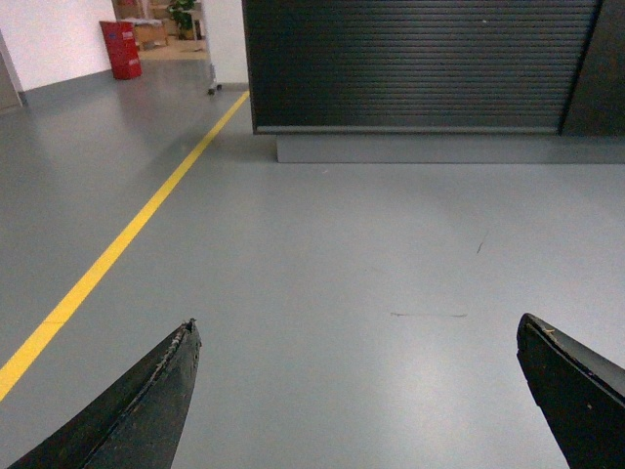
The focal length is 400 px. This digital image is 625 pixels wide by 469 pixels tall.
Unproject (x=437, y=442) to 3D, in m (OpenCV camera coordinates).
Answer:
(0.202, 0.350, 0.679)

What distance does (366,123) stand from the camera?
5.458 ft

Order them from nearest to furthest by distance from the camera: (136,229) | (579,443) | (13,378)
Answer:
(579,443), (13,378), (136,229)

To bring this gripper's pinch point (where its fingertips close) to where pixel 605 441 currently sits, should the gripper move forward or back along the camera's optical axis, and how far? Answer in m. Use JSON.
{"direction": "back", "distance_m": 0.028}

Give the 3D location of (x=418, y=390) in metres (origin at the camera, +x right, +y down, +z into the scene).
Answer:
(0.190, 0.292, 0.766)

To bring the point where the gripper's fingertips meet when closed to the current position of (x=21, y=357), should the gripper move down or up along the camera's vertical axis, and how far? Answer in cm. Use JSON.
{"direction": "down", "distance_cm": 22.5}

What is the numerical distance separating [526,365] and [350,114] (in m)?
1.653

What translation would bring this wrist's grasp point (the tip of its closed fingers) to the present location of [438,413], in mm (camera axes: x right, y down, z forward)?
(209, 297, 623)

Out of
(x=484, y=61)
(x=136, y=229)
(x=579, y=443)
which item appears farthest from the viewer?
(x=484, y=61)

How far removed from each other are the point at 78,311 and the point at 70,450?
1.054 m

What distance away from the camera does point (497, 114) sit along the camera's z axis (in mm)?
1653

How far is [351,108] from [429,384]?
3.962ft

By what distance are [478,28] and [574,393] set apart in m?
1.744

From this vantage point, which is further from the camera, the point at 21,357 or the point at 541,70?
the point at 541,70

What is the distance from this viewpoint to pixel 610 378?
0.239 ft

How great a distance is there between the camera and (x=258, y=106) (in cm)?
163.2

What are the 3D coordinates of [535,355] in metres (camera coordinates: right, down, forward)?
(0.050, 0.027, 0.091)

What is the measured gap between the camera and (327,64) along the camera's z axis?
155.4cm

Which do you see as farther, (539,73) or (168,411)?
(539,73)

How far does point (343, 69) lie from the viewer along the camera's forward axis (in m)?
1.562

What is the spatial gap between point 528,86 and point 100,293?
1729 millimetres

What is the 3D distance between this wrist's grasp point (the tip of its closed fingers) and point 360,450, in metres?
0.661

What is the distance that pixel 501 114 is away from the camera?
1653 millimetres

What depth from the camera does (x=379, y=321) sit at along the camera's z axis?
0.926 m

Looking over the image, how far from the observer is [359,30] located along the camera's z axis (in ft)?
4.904

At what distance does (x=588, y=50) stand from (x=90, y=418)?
78.39 inches

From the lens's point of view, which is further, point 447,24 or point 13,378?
point 447,24
